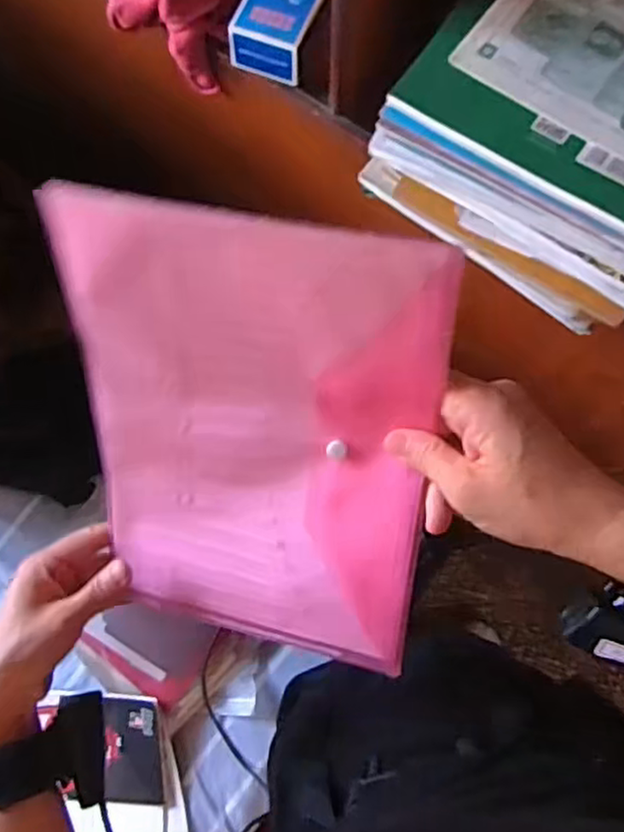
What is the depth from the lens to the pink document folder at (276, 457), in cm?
41.6
